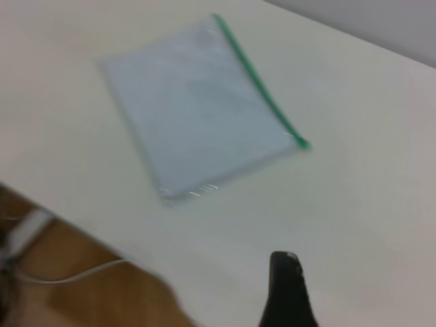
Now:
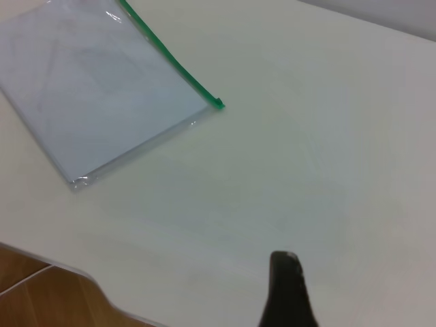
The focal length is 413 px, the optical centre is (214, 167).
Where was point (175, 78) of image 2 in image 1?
[268, 115]
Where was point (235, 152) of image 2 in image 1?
[315, 192]
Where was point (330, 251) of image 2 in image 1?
[395, 302]
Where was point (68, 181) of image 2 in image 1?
[162, 196]
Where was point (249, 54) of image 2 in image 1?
[340, 100]
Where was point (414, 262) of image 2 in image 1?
out of view
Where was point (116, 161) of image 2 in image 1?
[206, 183]
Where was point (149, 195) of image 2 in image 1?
[232, 219]
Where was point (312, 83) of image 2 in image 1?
[399, 136]
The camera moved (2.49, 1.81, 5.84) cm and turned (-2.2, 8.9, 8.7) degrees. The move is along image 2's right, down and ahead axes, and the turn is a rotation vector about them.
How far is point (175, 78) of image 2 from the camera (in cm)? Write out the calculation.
Match in image 1: (268, 115)
Lens distortion: small
With the camera's turn undone = (268, 115) rotated by (2.2, -8.9, -8.7) degrees = (194, 97)
Disparity in x = 194 − 175 = 19 px
Pixels from centre = 194 − 214 = -20 px
Depth = (focal length × move right − pixels from centre × move ahead) / disparity = (413 × 2.49 − (-20) × 5.84) / 19 = (1028.37 − (-116.8)) / 19 = 1145.17 / 19 = 60.3 cm
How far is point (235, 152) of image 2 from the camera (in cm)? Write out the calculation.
Match in image 1: (315, 192)
Lens distortion: small
With the camera's turn undone = (315, 192) rotated by (2.2, -8.9, -8.7) degrees = (250, 165)
Disparity in x = 250 − 235 = 15 px
Pixels from centre = 250 − 214 = 36 px
Depth = (focal length × move right − pixels from centre × move ahead) / disparity = (413 × 2.49 − 36 × 5.84) / 15 = (1028.37 − 210.24) / 15 = 818.13 / 15 = 54.5 cm
